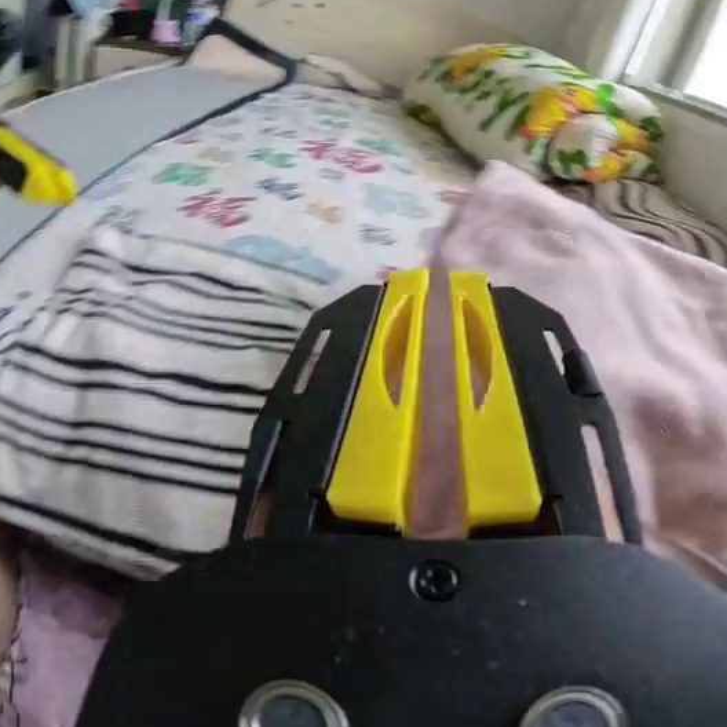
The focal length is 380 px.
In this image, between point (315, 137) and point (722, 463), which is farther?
point (315, 137)

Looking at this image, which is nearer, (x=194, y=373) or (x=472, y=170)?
(x=194, y=373)

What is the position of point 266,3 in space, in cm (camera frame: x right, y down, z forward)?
(-68.5, -196.9, 156.9)

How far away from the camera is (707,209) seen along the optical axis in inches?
30.94

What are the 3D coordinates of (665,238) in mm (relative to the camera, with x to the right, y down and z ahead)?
(675, -256, 656)

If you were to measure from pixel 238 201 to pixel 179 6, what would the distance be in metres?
1.869

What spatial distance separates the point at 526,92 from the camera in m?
0.886

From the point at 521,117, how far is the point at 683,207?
0.562 meters

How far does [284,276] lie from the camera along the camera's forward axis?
1.682 ft

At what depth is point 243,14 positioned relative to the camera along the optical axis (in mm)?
1609

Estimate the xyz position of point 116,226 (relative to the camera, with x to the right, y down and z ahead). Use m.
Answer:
(-0.369, -0.175, 0.488)

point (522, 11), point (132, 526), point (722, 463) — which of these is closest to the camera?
point (722, 463)

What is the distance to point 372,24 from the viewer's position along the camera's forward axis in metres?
1.612

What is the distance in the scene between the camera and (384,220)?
693mm

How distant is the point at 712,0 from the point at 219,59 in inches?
89.37

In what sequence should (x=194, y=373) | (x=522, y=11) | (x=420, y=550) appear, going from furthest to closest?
(x=522, y=11), (x=194, y=373), (x=420, y=550)

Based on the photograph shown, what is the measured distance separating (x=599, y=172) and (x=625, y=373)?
3.201ft

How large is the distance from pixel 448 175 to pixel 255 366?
0.887 m

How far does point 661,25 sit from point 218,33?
2010mm

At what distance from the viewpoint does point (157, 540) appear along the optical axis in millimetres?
284

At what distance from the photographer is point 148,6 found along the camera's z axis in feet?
4.397

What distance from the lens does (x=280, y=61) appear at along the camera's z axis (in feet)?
4.677

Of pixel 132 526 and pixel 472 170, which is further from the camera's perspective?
pixel 472 170
